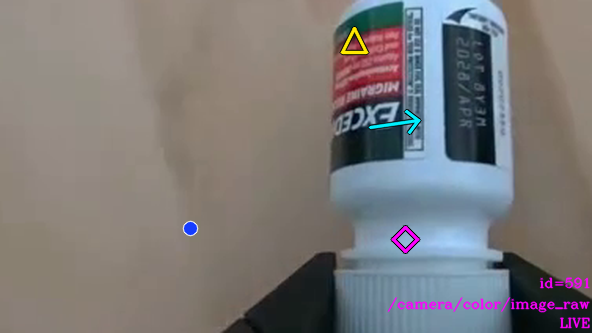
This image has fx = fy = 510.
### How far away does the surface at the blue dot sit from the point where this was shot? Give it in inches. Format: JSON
{"result_in": 5.0}

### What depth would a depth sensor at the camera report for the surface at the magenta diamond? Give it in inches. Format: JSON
{"result_in": 3.4}

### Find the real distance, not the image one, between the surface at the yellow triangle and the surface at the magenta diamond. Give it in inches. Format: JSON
{"result_in": 1.5}

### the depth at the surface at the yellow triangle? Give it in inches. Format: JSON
{"result_in": 3.7}

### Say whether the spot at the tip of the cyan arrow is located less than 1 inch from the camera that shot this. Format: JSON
{"result": false}

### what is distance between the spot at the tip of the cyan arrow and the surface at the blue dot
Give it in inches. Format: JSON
{"result_in": 2.6}

